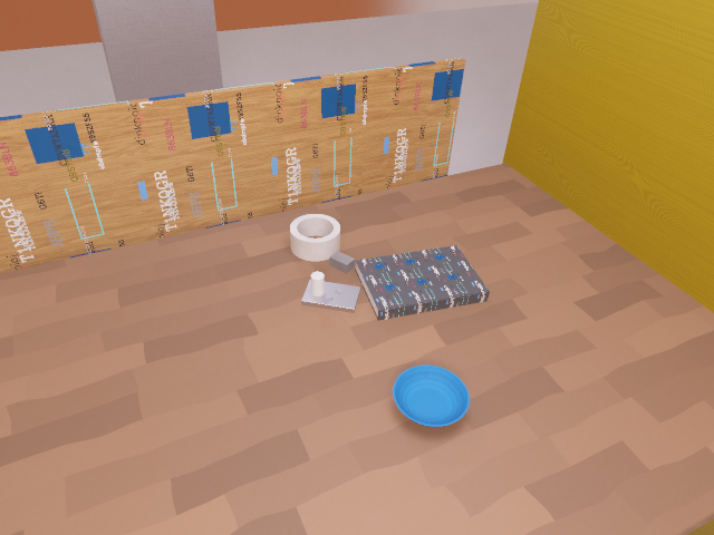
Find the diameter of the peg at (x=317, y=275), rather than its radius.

1.0 inches.

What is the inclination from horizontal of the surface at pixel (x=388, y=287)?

0 deg.

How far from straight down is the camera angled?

51 deg.

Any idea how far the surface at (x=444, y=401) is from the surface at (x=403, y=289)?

9.9 inches.

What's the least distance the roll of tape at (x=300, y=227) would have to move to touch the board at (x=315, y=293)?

2.8 inches.

